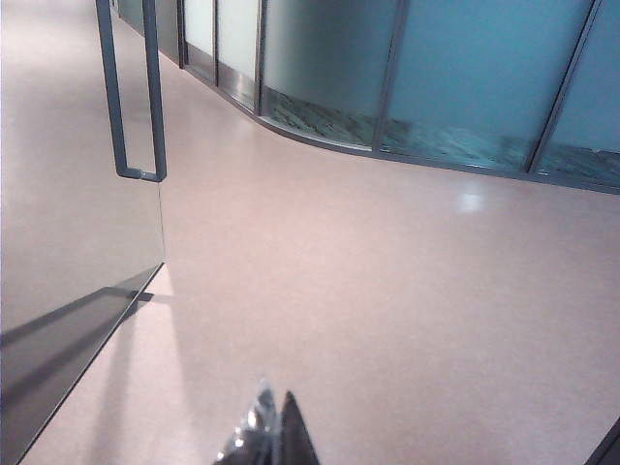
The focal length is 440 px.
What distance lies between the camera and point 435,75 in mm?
2428

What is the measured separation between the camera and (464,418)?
1110 mm

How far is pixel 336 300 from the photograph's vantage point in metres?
1.46

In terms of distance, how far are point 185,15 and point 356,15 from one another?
162.6cm

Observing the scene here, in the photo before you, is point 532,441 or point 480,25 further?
point 480,25

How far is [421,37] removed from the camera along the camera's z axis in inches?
92.15

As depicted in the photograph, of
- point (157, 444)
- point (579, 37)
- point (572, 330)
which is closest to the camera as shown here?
point (157, 444)

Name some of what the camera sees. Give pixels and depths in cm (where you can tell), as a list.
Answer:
- handle (154, 96)
- pinkish floor (387, 270): 164.5 cm

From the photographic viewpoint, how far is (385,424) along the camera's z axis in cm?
107.0

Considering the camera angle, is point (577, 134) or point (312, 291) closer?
point (312, 291)

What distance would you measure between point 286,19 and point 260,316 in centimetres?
183.2

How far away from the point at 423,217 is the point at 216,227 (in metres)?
0.95

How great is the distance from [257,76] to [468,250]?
5.701ft

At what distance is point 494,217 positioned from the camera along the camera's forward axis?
2.15 meters

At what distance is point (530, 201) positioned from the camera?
2347 millimetres

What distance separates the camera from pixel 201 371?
1.15m

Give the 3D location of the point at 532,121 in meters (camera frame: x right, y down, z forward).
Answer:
(1.205, -0.631, 2.490)

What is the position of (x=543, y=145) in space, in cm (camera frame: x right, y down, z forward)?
(129.8, -50.6, 254.4)
